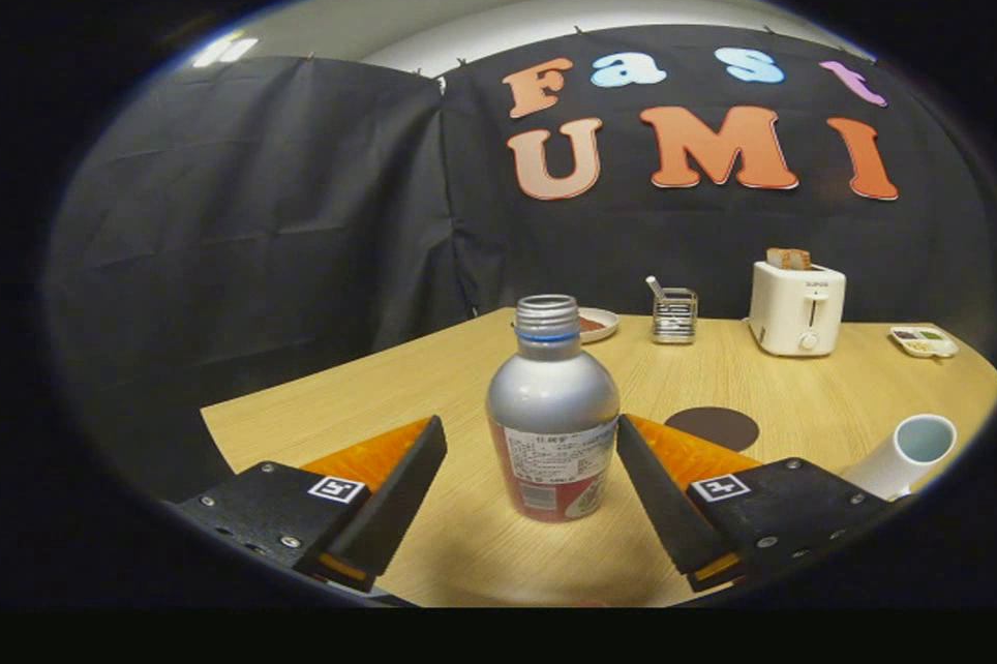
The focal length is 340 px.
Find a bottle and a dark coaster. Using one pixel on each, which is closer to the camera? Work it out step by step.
Bottle: at (552, 415), depth: about 15.1 cm
Dark coaster: at (714, 428), depth: about 28.3 cm
Comparison: 15.1 < 28.3
Closer: bottle
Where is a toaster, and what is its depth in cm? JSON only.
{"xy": [796, 308], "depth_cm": 38.7}
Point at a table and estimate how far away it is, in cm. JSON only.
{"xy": [369, 385], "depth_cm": 47.0}
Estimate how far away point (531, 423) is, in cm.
15.4
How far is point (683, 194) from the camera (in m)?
0.78
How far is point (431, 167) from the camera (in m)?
1.16
